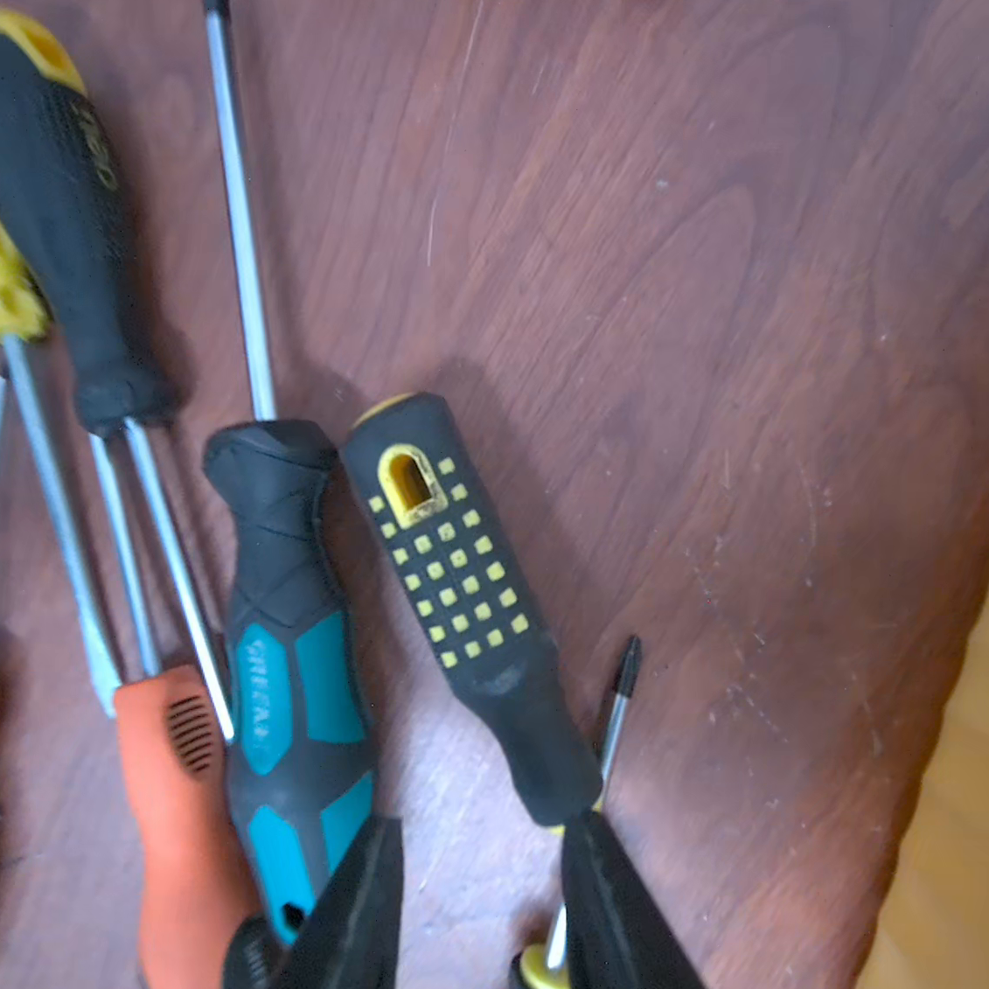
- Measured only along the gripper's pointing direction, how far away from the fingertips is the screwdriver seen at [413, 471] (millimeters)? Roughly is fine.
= 50
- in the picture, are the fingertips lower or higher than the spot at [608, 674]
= lower
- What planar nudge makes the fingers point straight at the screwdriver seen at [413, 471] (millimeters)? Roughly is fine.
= left 17 and up 41
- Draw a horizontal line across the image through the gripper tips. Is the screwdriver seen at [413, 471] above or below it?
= above
